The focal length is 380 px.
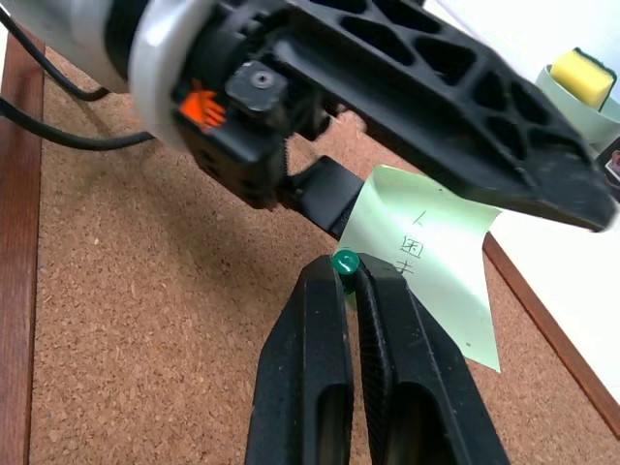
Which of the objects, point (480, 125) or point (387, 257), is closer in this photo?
point (480, 125)

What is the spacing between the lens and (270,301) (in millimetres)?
179

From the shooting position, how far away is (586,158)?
0.080 m

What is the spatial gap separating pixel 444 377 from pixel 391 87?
0.059 metres

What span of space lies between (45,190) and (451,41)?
0.585 feet

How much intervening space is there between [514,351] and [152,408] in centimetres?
19.4

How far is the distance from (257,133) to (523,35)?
0.695 m

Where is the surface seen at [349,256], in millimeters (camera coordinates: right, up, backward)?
(11, -6, -100)

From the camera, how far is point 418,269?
12.5 centimetres

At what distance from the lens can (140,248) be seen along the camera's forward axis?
17.1 centimetres

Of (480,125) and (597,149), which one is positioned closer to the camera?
(480,125)

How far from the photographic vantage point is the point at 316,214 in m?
0.157

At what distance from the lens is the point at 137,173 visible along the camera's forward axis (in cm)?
19.8

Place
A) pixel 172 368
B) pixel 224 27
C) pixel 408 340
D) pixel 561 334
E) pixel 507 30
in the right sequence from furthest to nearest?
1. pixel 507 30
2. pixel 561 334
3. pixel 172 368
4. pixel 224 27
5. pixel 408 340

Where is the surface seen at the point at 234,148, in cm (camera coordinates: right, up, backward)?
(-1.9, 2.3, -10.4)

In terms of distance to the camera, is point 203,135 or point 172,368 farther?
point 172,368

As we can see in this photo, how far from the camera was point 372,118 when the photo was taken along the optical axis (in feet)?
0.271

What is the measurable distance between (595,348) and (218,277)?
0.260 metres

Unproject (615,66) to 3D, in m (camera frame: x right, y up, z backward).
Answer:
(0.426, 0.231, -0.517)

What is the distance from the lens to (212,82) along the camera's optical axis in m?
0.102

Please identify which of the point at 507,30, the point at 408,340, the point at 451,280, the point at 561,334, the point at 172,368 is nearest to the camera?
the point at 408,340

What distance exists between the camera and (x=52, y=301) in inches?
5.69

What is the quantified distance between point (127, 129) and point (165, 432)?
163mm
